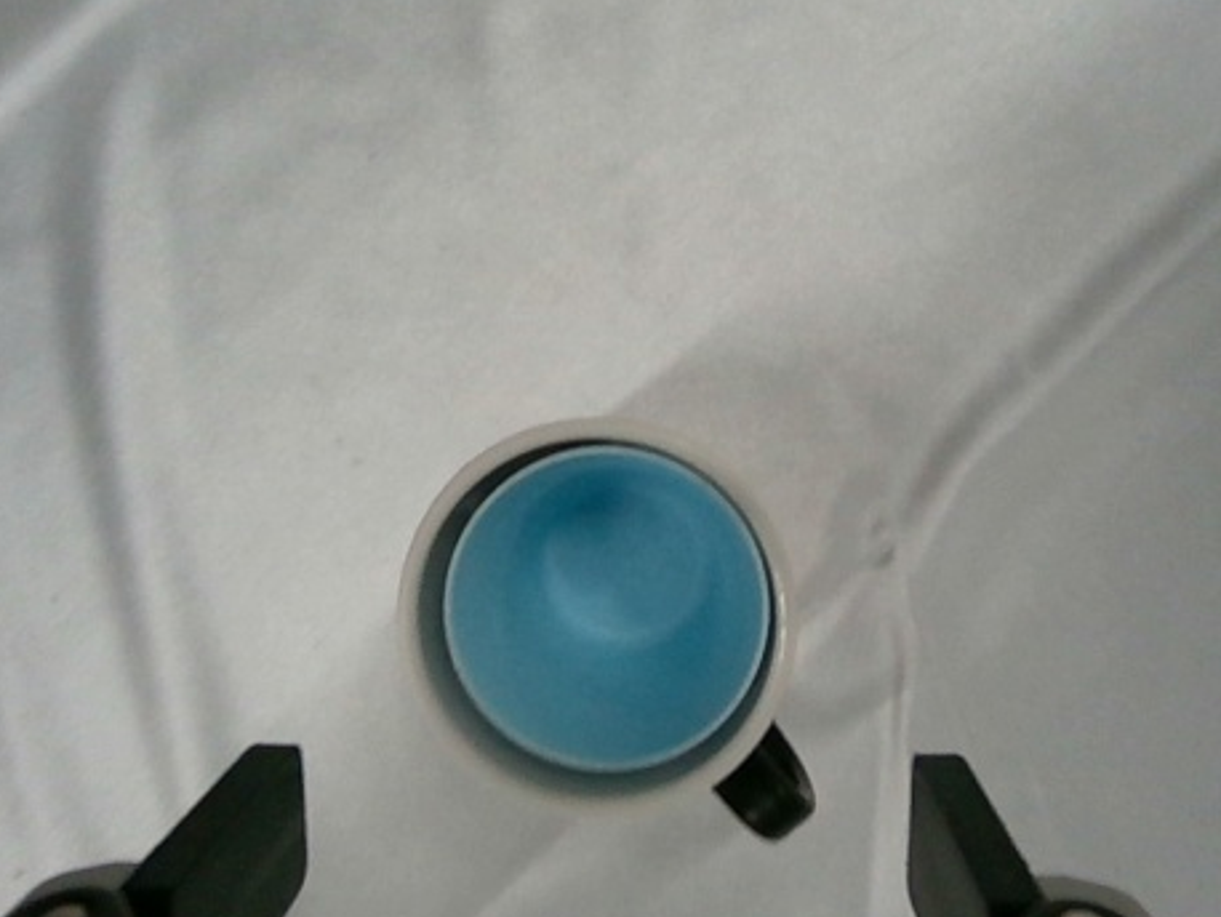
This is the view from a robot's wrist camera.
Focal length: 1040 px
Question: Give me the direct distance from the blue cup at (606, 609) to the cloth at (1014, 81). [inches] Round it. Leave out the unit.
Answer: 8

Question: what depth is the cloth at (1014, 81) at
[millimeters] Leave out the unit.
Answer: 325

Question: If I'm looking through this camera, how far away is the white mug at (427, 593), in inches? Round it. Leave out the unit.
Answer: 10

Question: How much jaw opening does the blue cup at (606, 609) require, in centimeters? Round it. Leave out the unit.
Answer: 8

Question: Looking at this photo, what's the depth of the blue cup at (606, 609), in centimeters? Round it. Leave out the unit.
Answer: 26

